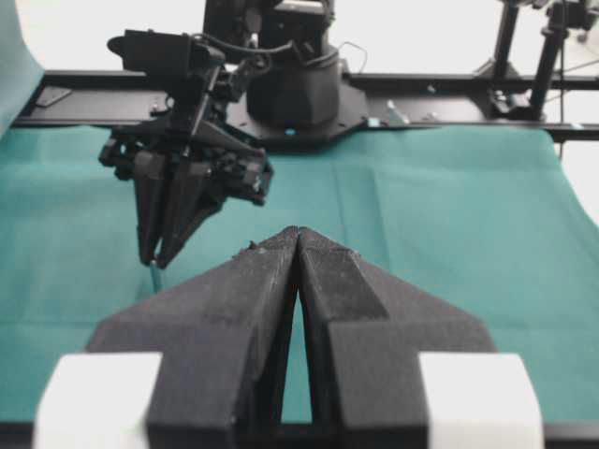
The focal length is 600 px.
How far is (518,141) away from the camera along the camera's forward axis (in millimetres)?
675

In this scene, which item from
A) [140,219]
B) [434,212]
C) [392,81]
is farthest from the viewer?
[392,81]

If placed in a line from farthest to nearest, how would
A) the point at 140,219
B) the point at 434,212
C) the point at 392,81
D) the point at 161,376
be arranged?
1. the point at 392,81
2. the point at 434,212
3. the point at 140,219
4. the point at 161,376

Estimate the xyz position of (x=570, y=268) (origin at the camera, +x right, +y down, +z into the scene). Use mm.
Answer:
(247, 42, 520)

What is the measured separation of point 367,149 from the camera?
2.166 feet

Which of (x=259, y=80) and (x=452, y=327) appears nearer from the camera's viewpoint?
(x=452, y=327)

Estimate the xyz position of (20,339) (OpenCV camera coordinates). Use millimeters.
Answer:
(-201, 89, 444)

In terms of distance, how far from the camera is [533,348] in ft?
1.49

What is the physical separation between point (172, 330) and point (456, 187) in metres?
0.58

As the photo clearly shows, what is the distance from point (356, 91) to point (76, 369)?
0.71 metres

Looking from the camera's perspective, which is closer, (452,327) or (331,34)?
(452,327)

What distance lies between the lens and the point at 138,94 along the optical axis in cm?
76.0

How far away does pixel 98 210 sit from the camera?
1.862 ft

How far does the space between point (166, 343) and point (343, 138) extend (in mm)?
625

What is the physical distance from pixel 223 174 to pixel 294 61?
0.904 ft

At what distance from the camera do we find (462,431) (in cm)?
5.1

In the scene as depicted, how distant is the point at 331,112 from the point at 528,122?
24.4 cm

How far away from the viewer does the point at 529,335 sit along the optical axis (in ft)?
1.52

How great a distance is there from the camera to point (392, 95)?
775 millimetres

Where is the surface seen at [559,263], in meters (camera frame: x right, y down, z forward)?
(0.239, 0.038, 0.524)

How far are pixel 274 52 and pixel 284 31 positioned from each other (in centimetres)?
2.4

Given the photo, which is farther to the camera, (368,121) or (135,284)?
(368,121)

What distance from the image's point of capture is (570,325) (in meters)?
0.47
